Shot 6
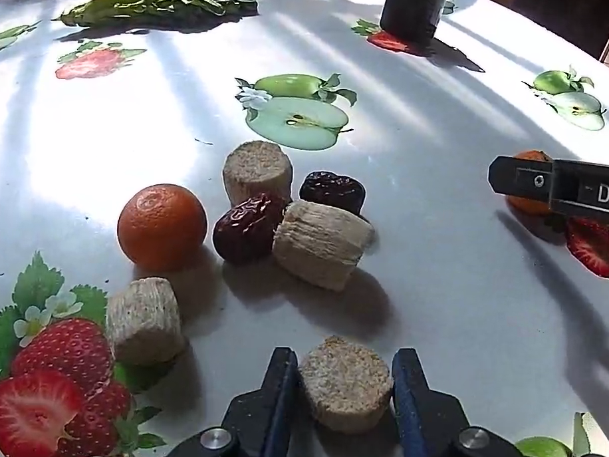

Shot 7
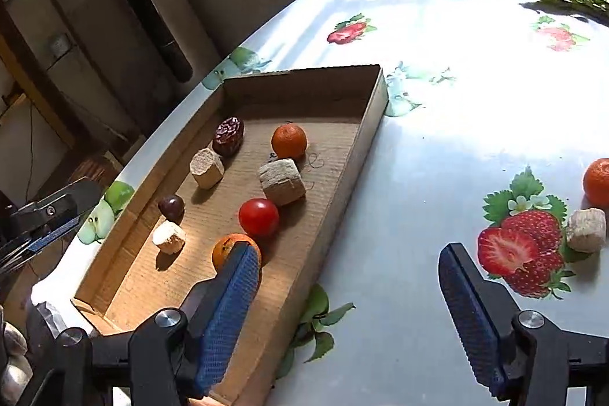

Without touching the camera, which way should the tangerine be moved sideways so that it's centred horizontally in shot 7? left
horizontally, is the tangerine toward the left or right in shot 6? left
